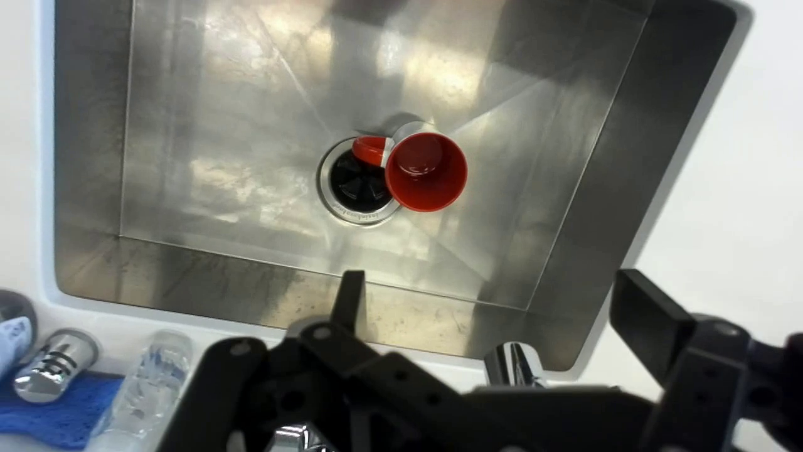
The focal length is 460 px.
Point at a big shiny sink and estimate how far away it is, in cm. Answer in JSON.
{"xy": [219, 156], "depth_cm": 56.3}
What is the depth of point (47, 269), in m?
0.417
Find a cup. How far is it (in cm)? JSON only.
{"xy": [427, 172], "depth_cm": 57.9}
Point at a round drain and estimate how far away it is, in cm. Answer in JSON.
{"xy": [355, 188], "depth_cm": 60.2}
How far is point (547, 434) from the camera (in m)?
0.085
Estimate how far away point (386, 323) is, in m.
0.571
